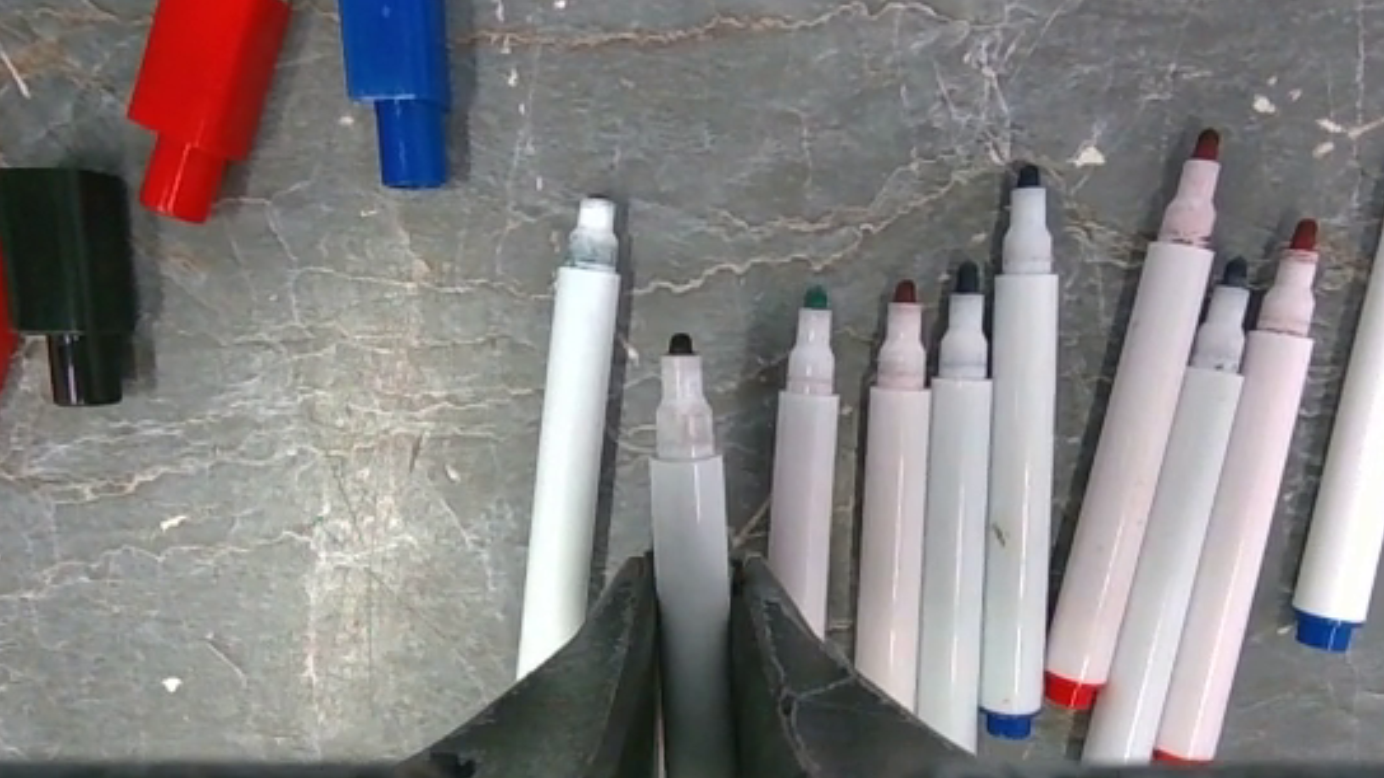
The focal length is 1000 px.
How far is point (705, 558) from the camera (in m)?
0.123
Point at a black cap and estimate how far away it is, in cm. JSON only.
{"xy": [62, 219], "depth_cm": 13.5}
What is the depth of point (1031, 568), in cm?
14.9
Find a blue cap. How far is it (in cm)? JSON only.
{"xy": [1324, 634], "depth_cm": 15.1}
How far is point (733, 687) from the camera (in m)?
0.126
